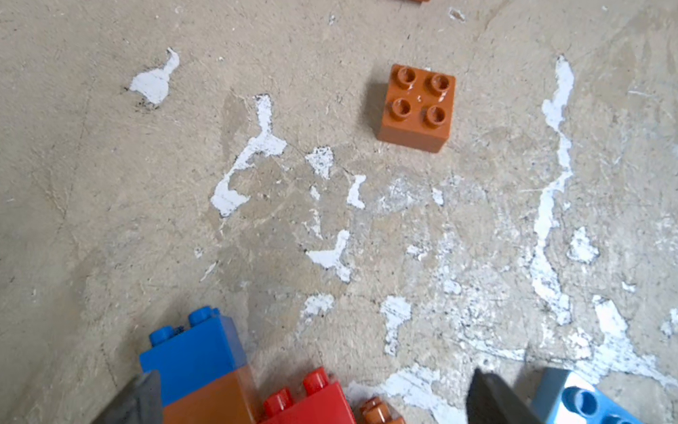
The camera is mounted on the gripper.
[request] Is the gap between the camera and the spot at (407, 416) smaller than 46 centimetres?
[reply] yep
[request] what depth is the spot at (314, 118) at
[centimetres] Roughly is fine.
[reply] About 23 centimetres from the camera.
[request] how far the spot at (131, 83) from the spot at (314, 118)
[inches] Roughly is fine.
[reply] About 4 inches, straight-line.
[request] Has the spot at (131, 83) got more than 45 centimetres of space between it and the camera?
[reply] nope
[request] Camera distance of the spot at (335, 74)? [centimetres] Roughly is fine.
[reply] Somewhere near 24 centimetres.
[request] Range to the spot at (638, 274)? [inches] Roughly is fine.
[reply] The depth is 9 inches.
